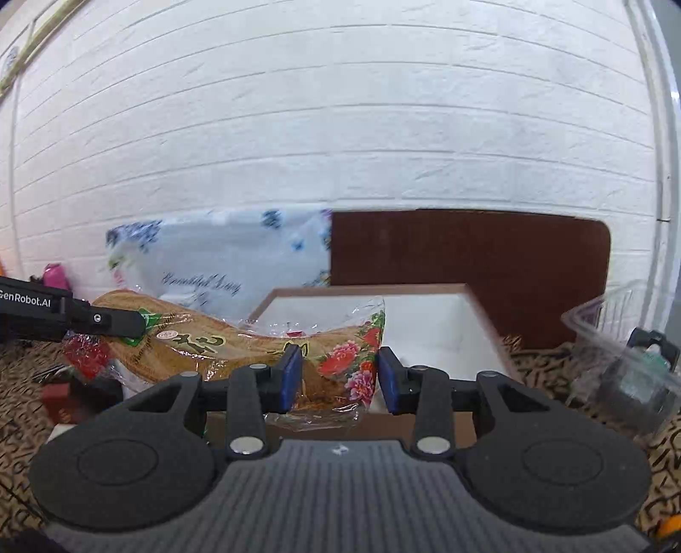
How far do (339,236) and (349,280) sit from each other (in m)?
0.070

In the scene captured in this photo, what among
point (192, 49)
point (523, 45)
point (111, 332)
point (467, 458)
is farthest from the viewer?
point (192, 49)

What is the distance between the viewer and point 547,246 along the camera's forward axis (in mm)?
432

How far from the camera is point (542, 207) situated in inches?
18.02

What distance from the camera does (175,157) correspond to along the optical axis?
49.8 centimetres

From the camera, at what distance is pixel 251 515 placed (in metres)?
0.038

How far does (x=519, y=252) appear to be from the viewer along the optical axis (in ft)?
1.450

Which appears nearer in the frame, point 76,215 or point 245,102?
point 245,102

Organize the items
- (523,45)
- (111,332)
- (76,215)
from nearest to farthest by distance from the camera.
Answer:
(111,332) < (523,45) < (76,215)

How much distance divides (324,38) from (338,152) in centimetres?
21.0

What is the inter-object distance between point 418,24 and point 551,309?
0.534 meters

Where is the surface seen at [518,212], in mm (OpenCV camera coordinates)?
(271, -103, 429)

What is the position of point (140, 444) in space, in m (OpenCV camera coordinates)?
(-0.042, 0.034, 0.049)

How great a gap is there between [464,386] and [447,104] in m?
0.482

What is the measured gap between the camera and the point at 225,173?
500 mm

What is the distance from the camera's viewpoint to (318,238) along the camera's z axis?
1.580ft

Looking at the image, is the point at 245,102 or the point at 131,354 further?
the point at 245,102

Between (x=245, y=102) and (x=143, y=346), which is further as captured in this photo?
(x=245, y=102)

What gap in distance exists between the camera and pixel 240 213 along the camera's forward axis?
19.38 inches

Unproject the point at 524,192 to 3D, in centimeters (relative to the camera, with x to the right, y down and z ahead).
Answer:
(30.5, -14.4, 45.6)

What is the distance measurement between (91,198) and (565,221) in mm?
947

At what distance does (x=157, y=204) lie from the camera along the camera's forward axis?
0.527 meters

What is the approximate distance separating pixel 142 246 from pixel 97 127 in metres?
0.321
